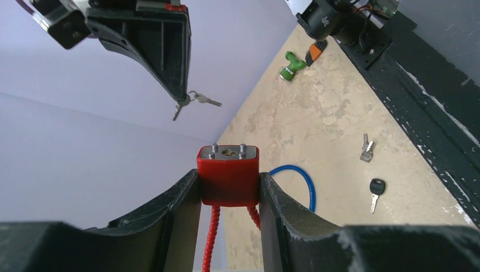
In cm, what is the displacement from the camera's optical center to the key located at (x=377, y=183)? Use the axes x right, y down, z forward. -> (24.0, 8.2, 43.4)
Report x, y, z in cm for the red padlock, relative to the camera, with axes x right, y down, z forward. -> (-0.8, 1.3, 12.4)
